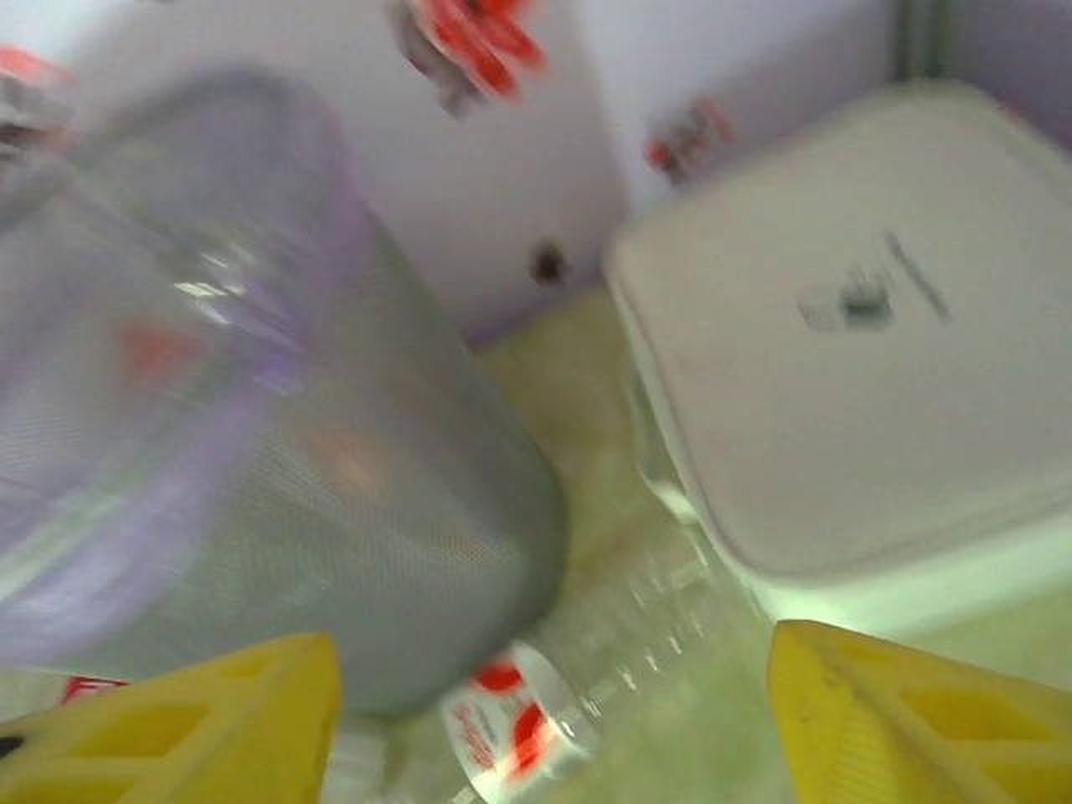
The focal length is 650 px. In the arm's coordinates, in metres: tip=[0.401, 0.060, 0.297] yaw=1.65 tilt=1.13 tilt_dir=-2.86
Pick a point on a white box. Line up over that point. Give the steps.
White box: pixel (846, 314)
Spot straight below the gripper: (767, 798)
Error right in the image ≈ 0.082 m
Error up in the image ≈ 0.198 m
Image right, in the arm's axes = (cos(yaw), sin(yaw)) = (cos(1.65), sin(1.65)) = (-0.079, 0.997)
Image up, in the arm's axes = (-sin(yaw), cos(yaw)) = (-0.997, -0.079)
Move = error right · image right + error up · image up = 0.082 · (-0.079, 0.997) + 0.198 · (-0.997, -0.079) = (-0.204, 0.066) m
Target = tip + move = (0.401, 0.060) + (-0.204, 0.066) = (0.197, 0.126) m
Distance to move = √((-0.204)² + 0.066²) = 0.214 m
Already lined up (within 0.02 m)? 0.214 ≥ 0.02, so no
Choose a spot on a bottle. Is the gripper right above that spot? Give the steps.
Bottle: pixel (600, 669)
Spot straight below the gripper: (767, 798)
Error right in the image ≈ -0.090 m
Error up in the image ≈ 0.077 m
Image right, in the arm's axes = (cos(yaw), sin(yaw)) = (cos(1.65), sin(1.65)) = (-0.079, 0.997)
Image up, in the arm's axes = (-sin(yaw), cos(yaw)) = (-0.997, -0.079)
Move = error right · image right + error up · image up = -0.090 · (-0.079, 0.997) + 0.077 · (-0.997, -0.079) = (-0.070, -0.096) m
Target = tip + move = (0.401, 0.060) + (-0.070, -0.096) = (0.331, -0.036) m
Distance to move = √((-0.070)² + (-0.096)²) = 0.119 m
Lined up (within 0.02 m)? 0.119 ≥ 0.02, so no
